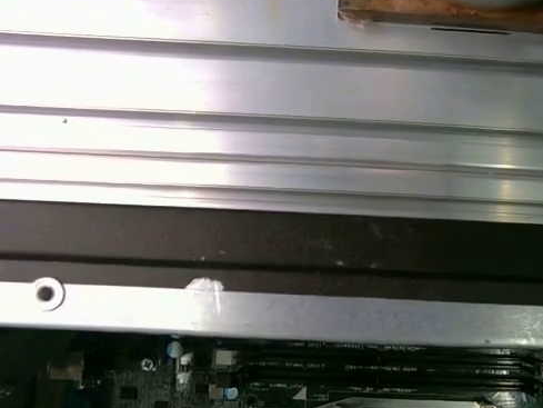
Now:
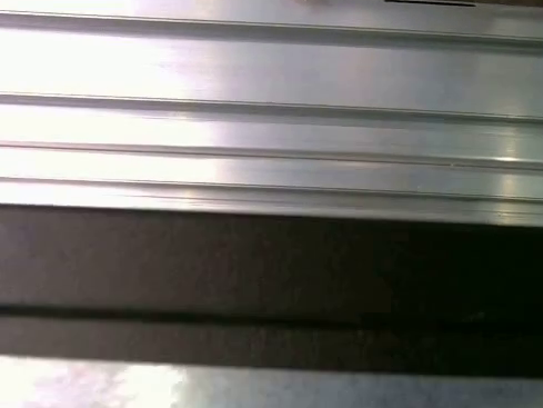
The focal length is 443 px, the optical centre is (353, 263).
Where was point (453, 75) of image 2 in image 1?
[488, 94]
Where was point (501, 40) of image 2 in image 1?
[530, 63]
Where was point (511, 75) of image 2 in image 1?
[539, 94]
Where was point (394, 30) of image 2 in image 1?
[437, 55]
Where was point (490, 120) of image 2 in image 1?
[520, 133]
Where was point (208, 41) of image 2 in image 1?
[274, 64]
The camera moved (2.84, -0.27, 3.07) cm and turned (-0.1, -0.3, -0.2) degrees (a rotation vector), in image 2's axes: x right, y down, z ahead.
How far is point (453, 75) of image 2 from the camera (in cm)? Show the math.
Match in image 1: (488, 94)
Lens distortion: small
Corrected for the turn = (488, 94) rotated by (0.1, 0.3, 0.2) degrees = (491, 93)
Parallax in x = 491 - 453 = 38 px
Pixels from centre = 491 - 353 = 138 px
Depth = (focal length * move right - pixels from centre * move ahead) / parallax = (443 * 2.84 - 138 * 3.07) / 38 = (1258.12 - 423.66) / 38 = 834.46 / 38 = 22.0 cm
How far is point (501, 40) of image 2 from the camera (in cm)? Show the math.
Match in image 1: (530, 63)
Lens distortion: small
Corrected for the turn = (530, 63) rotated by (0.1, 0.3, 0.2) degrees = (534, 62)
Parallax in x = 534 - 501 = 33 px
Pixels from centre = 534 - 353 = 181 px
Depth = (focal length * move right - pixels from centre * move ahead) / parallax = (443 * 2.84 - 181 * 3.07) / 33 = (1258.12 - 555.67) / 33 = 702.45 / 33 = 21.3 cm
